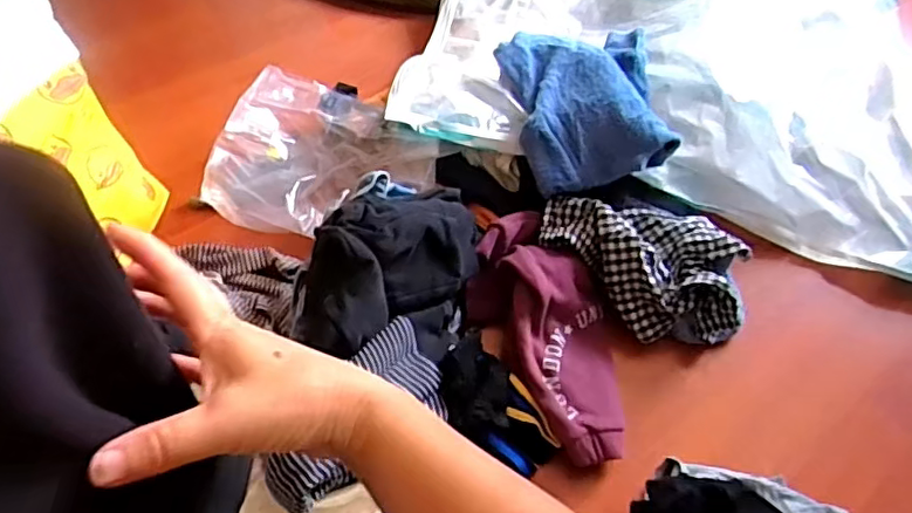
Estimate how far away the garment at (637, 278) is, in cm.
94.7
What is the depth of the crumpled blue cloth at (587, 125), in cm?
105.5
